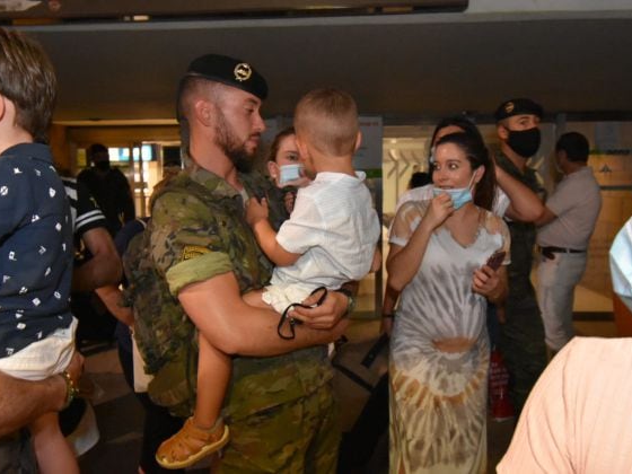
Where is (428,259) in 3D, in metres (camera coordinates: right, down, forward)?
(0.45, 0.09, 2.20)

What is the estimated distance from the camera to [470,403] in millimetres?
2180

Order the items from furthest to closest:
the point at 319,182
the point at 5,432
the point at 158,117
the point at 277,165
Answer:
the point at 158,117
the point at 277,165
the point at 319,182
the point at 5,432

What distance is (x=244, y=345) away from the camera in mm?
1463

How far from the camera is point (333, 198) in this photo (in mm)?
1674

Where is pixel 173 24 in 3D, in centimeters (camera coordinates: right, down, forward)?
(-79, -117, 302)

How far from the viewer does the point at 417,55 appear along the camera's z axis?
11.5 ft

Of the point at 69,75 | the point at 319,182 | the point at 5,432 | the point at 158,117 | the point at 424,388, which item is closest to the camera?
the point at 5,432

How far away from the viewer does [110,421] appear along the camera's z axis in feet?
12.9

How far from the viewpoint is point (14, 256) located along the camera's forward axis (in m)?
1.15

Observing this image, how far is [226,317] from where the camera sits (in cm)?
142

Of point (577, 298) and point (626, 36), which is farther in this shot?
point (577, 298)

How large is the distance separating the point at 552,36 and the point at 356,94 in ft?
5.95

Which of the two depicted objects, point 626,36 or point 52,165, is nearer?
point 52,165

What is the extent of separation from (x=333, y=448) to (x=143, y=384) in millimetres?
969

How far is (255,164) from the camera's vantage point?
2.10 m

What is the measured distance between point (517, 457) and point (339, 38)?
2.79 meters

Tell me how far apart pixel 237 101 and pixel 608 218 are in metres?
5.87

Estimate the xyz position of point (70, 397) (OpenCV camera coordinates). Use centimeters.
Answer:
(-60, 39, 132)

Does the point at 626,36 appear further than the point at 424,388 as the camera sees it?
Yes

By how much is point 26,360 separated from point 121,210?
5198 mm

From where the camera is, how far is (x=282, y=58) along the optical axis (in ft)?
11.6

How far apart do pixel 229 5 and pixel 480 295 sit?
1976 millimetres
